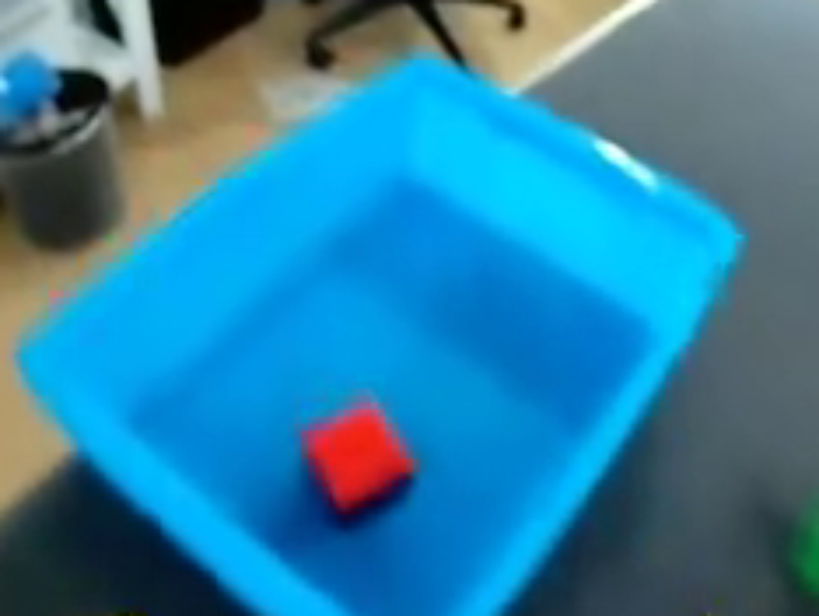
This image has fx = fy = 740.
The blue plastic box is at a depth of 14 in.
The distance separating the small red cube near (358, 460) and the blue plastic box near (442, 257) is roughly 5 in.
